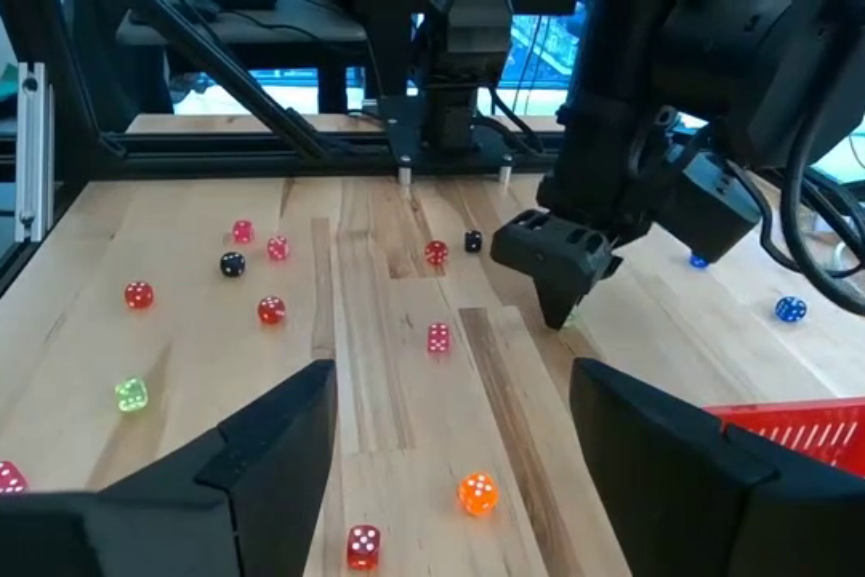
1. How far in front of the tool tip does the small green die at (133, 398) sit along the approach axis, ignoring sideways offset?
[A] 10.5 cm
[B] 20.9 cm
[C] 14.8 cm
C
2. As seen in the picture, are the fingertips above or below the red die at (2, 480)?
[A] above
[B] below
A
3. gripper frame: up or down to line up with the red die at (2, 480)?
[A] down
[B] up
A
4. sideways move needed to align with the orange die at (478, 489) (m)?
0.020 m to the right.
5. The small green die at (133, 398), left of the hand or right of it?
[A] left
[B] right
A
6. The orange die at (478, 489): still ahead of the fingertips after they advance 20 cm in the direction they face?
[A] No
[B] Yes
A
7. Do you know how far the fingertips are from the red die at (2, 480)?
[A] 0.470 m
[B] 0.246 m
B
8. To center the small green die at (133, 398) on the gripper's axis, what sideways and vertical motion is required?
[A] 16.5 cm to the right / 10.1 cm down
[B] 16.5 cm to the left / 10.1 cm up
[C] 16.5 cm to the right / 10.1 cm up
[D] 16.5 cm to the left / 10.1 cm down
D
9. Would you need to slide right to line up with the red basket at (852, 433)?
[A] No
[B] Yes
B
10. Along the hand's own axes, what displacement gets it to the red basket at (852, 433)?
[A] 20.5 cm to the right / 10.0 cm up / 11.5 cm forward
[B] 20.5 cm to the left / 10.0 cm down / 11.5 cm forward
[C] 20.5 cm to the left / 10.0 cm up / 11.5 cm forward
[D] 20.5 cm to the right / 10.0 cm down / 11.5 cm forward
D
